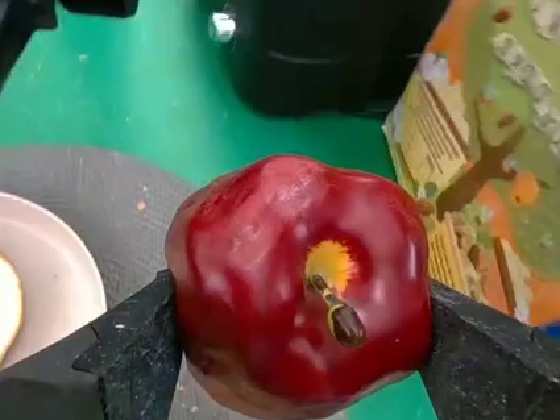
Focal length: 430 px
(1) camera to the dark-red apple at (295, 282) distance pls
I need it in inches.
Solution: The depth is 3.1 in.
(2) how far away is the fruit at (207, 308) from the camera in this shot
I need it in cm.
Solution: The camera is 8.2 cm from the fruit at (207, 308).
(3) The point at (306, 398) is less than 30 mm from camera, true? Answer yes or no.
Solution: No
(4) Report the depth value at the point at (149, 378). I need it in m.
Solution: Depth: 0.075 m.
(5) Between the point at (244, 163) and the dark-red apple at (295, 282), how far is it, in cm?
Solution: I get 27.6 cm.
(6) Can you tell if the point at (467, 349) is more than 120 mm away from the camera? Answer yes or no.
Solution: No
